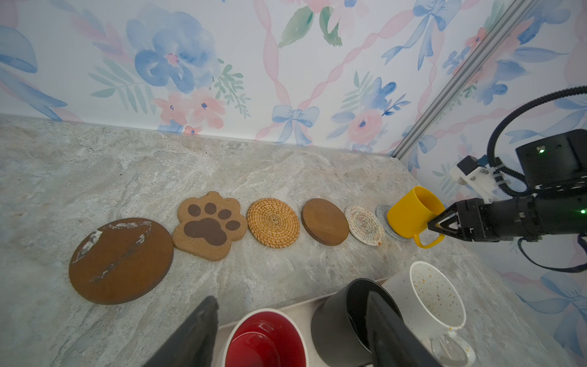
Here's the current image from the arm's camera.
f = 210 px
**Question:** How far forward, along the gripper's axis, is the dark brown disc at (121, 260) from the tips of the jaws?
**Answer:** about 13.9 cm

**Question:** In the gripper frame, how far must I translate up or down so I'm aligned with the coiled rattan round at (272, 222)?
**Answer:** down by 14.4 cm

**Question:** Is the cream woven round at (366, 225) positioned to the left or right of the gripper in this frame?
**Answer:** right

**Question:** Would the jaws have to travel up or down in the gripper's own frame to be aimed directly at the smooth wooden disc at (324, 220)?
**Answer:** down

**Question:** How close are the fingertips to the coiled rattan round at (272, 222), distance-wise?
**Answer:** about 30.2 cm

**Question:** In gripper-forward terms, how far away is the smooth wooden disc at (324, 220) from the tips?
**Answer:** about 30.1 cm

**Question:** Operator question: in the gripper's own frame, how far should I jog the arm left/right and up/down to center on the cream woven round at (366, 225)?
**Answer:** right by 18.6 cm and down by 20.1 cm

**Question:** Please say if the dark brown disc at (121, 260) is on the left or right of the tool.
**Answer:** left

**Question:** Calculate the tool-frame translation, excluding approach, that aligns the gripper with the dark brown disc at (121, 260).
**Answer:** left by 21.3 cm and down by 10.8 cm

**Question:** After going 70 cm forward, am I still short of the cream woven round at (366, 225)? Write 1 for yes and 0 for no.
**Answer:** 0

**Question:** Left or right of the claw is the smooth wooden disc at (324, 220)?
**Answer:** right

